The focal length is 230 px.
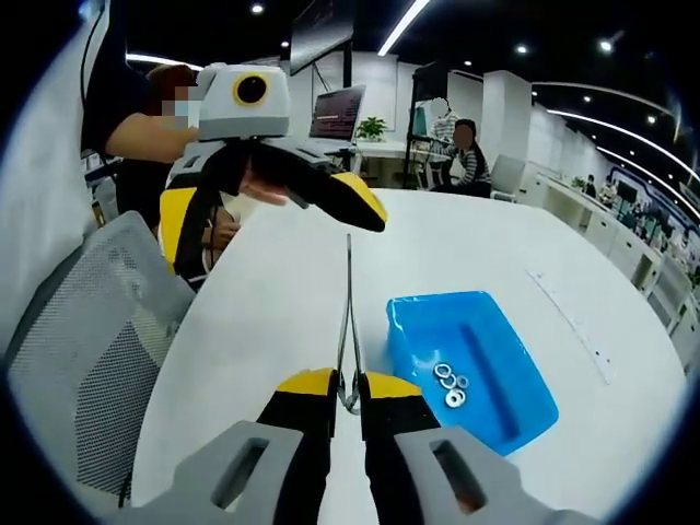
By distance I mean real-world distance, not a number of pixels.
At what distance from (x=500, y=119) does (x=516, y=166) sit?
218.9cm

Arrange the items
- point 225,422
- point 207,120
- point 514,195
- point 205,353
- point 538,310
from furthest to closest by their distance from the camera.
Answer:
1. point 514,195
2. point 538,310
3. point 205,353
4. point 225,422
5. point 207,120

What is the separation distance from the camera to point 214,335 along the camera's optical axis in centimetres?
23.0

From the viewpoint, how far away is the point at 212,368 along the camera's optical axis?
19.5 centimetres

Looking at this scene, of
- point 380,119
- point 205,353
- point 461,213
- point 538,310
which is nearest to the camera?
point 205,353

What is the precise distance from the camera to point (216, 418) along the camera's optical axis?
150mm

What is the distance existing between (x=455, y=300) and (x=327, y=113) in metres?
0.92

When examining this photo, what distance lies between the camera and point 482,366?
20.3cm

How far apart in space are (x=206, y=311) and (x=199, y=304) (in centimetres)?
2.0

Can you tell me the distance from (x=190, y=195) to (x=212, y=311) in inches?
8.49

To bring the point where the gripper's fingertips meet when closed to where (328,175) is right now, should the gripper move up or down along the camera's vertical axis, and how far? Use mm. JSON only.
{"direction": "up", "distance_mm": 125}

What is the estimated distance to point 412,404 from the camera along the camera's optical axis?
0.07 meters

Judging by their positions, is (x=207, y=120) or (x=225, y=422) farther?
(x=225, y=422)

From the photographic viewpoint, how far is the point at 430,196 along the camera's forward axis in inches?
27.29

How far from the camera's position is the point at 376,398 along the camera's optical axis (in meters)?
0.08

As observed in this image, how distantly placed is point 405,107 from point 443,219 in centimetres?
435.0

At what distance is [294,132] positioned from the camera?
147.07 inches

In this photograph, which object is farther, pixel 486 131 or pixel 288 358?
pixel 486 131

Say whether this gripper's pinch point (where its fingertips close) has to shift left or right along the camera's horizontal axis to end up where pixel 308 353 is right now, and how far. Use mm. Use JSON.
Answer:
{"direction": "left", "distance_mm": 48}

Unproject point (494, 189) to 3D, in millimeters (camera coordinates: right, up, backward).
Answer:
(1300, 703, -1724)

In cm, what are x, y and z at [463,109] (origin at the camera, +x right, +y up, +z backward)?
(214.9, 303.3, -331.0)

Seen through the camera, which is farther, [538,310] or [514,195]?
[514,195]

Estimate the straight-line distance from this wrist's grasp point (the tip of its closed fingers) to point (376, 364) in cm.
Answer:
10.0

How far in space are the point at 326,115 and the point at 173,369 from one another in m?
0.99

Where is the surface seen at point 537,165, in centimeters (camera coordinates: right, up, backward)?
(380.3, 207.8, -323.6)

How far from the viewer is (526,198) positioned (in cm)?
236.1

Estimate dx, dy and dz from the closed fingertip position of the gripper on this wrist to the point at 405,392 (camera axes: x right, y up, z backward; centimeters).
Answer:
(1.8, 0.9, 4.1)
